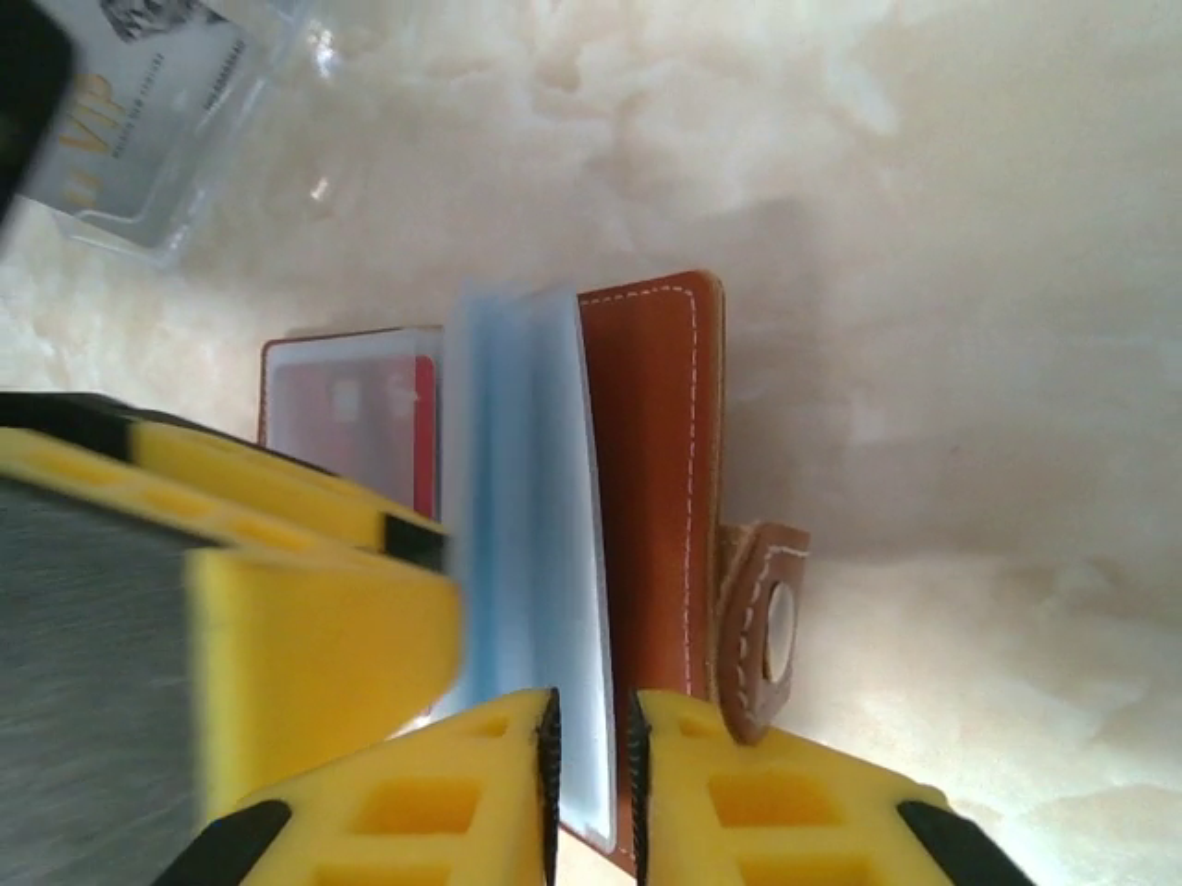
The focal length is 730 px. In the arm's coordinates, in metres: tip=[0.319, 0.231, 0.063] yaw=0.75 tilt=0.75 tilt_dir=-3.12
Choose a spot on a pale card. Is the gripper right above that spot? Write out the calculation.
Pale card: at (148, 111)
Going straight down, the gripper lands at: (690, 676)
Offset right in the picture ~ -0.186 m
Offset up in the picture ~ 0.144 m
Picture right, in the arm's axes = (cos(yaw), sin(yaw)) = (cos(0.75), sin(0.75)) = (0.732, 0.682)
Picture up, in the arm's axes = (-sin(yaw), cos(yaw)) = (-0.682, 0.732)
Move = offset right * picture right + offset up * picture up = -0.186 * (0.732, 0.682) + 0.144 * (-0.682, 0.732) = (-0.234, -0.021) m
Target = tip + move = (0.319, 0.231) + (-0.234, -0.021) = (0.085, 0.210) m
Distance to move = sqrt((-0.234)**2 + (-0.021)**2) = 0.235 m
Lined up (within 0.02 m)? 0.235 >= 0.02, so no
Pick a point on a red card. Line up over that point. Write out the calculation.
Red card: at (379, 416)
Going straight down, the gripper lands at: (690, 676)
Offset right in the picture ~ -0.091 m
Offset up in the picture ~ 0.046 m
Picture right, in the arm's axes = (cos(yaw), sin(yaw)) = (cos(0.75), sin(0.75)) = (0.732, 0.682)
Picture up, in the arm's axes = (-sin(yaw), cos(yaw)) = (-0.682, 0.732)
Move = offset right * picture right + offset up * picture up = -0.091 * (0.732, 0.682) + 0.046 * (-0.682, 0.732) = (-0.098, -0.028) m
Target = tip + move = (0.319, 0.231) + (-0.098, -0.028) = (0.221, 0.203) m
Distance to move = sqrt((-0.098)**2 + (-0.028)**2) = 0.102 m
Lined up to begin with (within 0.02 m)? 0.102 >= 0.02, so no
